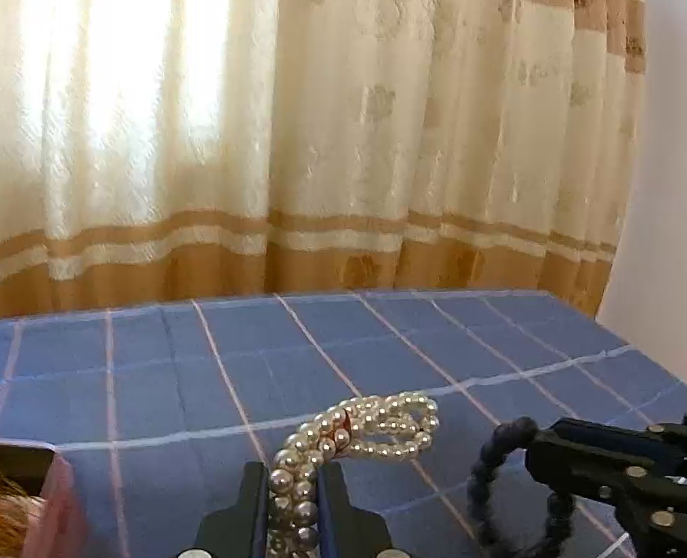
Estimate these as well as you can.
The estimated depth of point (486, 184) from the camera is 42.2 in.
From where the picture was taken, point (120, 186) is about 25.0 in away.
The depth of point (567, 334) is 20.6 in.
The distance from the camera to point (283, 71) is 28.6 in.
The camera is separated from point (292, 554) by 3.9 in.
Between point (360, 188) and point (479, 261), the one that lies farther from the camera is point (479, 261).
